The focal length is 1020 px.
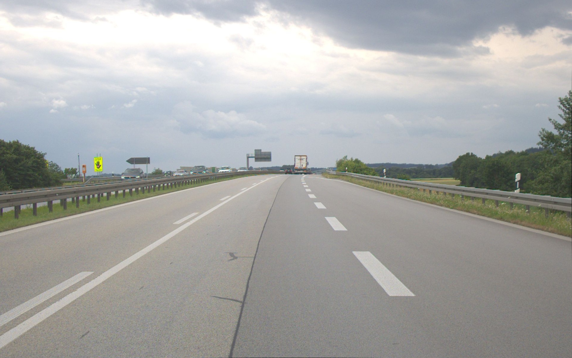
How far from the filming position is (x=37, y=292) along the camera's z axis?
11.5 metres

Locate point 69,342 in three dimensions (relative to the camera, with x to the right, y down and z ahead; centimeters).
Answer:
(-177, 137, 843)

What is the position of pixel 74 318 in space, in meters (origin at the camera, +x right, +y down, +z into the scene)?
(-1.99, 1.35, 9.69)

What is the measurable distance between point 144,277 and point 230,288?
1553mm

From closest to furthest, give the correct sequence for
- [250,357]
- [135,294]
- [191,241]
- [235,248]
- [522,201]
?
1. [250,357]
2. [135,294]
3. [235,248]
4. [191,241]
5. [522,201]

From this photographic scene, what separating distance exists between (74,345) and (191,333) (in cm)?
113

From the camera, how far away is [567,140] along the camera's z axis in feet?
146

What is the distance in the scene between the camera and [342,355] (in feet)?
26.1

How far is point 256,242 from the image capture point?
19350 millimetres

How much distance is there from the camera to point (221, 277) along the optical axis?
1345cm

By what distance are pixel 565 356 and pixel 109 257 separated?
9.17 m

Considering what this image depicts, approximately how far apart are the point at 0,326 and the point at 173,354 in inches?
83.6

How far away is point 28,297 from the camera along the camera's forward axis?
11.1m

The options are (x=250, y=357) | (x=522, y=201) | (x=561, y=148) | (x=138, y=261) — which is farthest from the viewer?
(x=561, y=148)

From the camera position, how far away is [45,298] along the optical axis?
1110 cm

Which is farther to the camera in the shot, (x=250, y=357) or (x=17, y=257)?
(x=17, y=257)

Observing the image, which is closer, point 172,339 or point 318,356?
point 318,356

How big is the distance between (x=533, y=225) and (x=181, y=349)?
18330 mm

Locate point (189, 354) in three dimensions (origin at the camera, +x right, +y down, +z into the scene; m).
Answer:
(-0.73, 1.38, 7.93)

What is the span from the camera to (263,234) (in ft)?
69.8

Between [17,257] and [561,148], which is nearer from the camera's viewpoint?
[17,257]

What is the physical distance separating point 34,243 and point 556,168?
30.7m

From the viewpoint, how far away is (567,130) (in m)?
44.5
